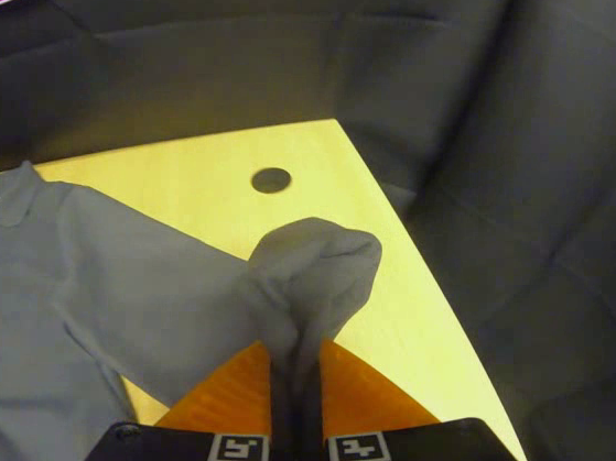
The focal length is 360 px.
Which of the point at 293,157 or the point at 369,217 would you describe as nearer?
the point at 369,217

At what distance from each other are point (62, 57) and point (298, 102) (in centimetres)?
34.7

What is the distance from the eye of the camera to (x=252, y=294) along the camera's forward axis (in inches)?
6.62

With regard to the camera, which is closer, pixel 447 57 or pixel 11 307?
pixel 11 307

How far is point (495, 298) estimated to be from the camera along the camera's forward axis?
0.62m

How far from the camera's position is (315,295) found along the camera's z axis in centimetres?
16.5

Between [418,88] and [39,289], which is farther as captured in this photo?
[418,88]

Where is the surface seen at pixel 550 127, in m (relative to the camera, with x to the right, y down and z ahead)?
(0.365, -0.159, 0.416)

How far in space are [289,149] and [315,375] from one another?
1.401 ft

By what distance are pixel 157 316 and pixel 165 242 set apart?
102mm

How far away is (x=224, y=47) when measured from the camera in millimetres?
376

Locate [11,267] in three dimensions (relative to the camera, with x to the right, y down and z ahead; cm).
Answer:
(-34.1, 6.4, 30.4)

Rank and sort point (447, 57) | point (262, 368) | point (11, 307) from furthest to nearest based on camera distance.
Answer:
1. point (447, 57)
2. point (11, 307)
3. point (262, 368)

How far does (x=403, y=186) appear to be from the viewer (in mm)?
685

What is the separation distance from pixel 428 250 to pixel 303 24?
0.55 m

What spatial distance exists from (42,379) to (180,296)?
176mm

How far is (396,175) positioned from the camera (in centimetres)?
66.1

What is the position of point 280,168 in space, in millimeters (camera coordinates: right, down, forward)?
(-37, -94, 468)

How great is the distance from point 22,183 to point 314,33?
1.624ft

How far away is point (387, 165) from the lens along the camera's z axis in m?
0.64

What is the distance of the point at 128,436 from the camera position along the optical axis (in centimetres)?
6.9

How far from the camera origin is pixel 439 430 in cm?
7.4

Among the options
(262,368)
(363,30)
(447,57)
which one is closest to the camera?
(262,368)
